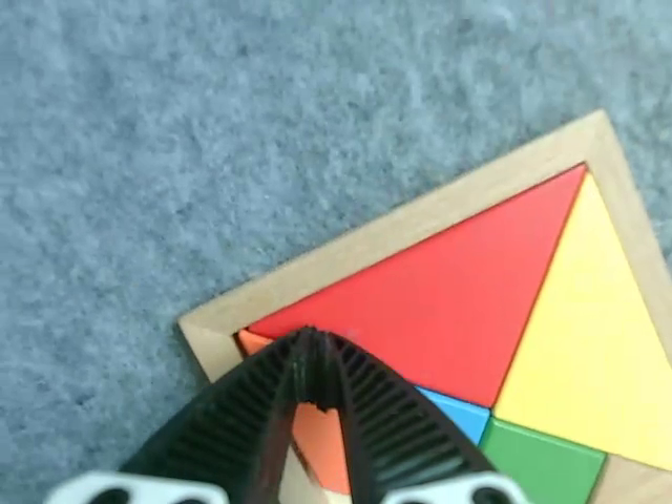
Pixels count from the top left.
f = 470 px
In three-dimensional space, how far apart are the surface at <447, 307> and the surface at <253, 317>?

5.0 cm

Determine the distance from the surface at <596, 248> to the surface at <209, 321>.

10.2 cm

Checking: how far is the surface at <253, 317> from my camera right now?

12.1 cm

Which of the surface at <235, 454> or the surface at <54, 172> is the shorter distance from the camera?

the surface at <235, 454>

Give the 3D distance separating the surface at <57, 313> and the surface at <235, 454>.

7.4 cm

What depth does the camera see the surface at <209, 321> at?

12.2 cm

